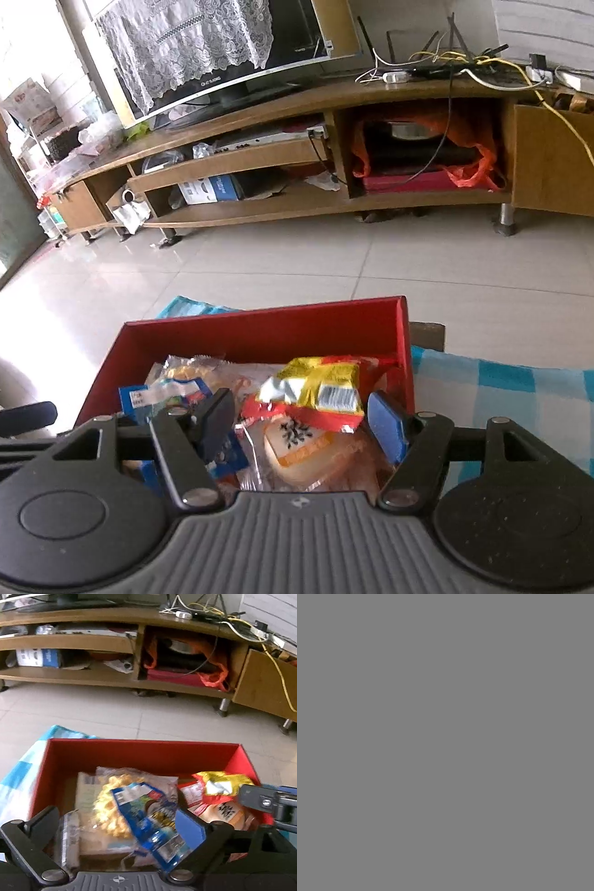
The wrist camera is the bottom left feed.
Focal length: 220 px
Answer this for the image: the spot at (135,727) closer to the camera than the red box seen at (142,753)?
no
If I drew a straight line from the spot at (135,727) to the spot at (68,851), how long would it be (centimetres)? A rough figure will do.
67 centimetres
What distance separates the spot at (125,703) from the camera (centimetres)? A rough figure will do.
94 centimetres
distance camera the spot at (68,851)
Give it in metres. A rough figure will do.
0.18 metres
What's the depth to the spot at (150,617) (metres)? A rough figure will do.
0.69 metres
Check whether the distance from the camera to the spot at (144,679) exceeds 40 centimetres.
yes
